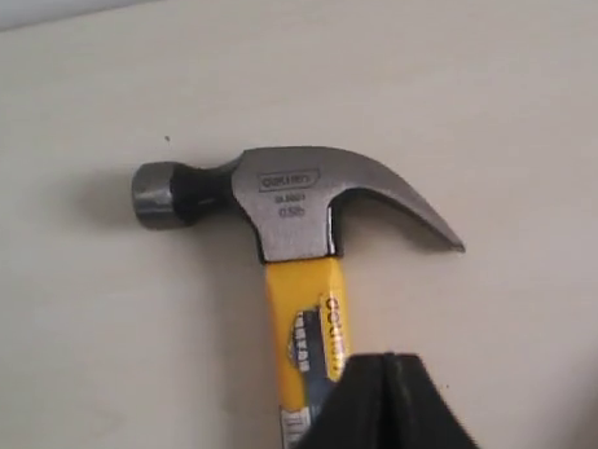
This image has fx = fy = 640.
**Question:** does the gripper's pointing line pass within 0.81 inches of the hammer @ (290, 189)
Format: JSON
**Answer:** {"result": false}

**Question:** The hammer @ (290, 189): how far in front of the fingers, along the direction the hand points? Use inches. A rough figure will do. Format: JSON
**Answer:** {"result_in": 4}

